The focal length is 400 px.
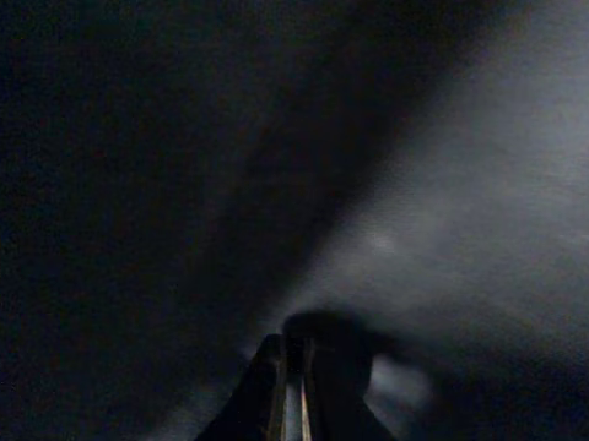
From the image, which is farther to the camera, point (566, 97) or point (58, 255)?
point (58, 255)

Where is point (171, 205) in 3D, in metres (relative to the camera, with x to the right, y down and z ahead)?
(-0.035, -0.004, 0.114)

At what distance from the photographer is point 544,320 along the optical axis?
84 millimetres

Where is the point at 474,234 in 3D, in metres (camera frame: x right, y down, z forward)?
(0.040, 0.003, 0.088)

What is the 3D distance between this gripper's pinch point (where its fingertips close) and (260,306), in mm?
17

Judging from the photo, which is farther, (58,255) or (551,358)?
(58,255)

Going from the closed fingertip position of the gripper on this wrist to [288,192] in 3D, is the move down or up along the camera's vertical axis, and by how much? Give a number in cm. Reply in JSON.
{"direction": "up", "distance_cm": 4.2}

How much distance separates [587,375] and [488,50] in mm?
72

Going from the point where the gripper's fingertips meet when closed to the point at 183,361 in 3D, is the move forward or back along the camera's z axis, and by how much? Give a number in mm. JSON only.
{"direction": "forward", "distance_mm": 18}

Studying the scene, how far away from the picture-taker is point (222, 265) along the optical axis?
10.9 cm

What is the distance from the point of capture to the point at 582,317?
0.08 metres

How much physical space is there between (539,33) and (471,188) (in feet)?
0.11

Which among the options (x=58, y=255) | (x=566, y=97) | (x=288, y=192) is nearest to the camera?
(x=566, y=97)

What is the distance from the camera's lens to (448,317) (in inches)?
3.55

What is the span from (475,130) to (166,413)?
112mm

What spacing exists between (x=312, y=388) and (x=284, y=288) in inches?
1.39

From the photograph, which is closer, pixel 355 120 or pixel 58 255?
pixel 355 120

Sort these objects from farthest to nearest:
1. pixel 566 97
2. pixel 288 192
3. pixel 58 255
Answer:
pixel 58 255, pixel 288 192, pixel 566 97

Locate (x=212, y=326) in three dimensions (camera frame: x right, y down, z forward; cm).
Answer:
(-2.2, 2.9, 11.0)

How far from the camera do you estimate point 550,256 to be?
0.274 feet

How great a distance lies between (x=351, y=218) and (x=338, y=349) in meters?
0.03

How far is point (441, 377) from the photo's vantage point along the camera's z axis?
9.2 cm

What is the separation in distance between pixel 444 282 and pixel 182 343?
7.3 cm

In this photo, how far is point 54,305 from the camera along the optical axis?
12.8 cm

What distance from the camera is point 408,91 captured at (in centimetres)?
9.2

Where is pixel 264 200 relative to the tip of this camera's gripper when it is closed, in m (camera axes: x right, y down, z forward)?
(-0.007, -0.040, 0.010)

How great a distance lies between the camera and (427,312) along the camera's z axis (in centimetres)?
9.2
